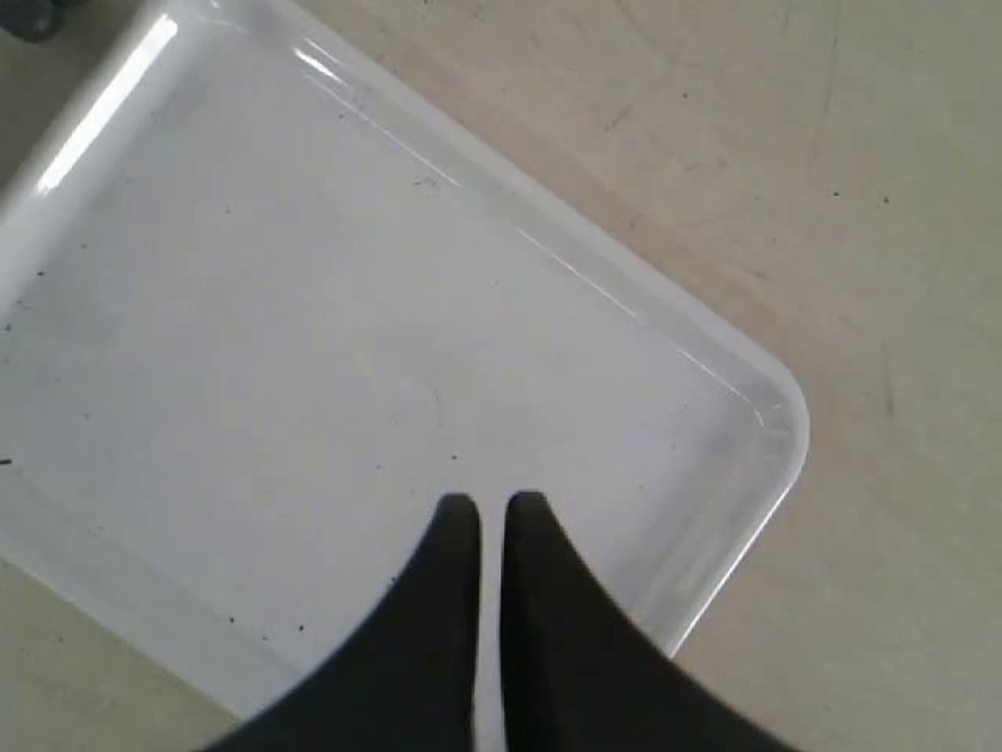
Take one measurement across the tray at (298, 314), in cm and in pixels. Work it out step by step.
Actual span ~ 20.0 cm
Edge pixels: (165, 664), (519, 173)
Span in the image = sqrt((519 - 165)**2 + (664 - 173)**2) = 605 px
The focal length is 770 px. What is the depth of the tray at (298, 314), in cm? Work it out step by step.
Depth = focal length * actual span / span in the image = 770 * 20.0 / 605 = 25.5 cm
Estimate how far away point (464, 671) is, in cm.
7.2
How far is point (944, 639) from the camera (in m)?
0.267
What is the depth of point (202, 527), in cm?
25.7
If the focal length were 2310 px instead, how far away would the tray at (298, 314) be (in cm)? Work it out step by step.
Depth = focal length * actual span / span in the image = 2310 * 20.0 / 605 = 76.4 cm
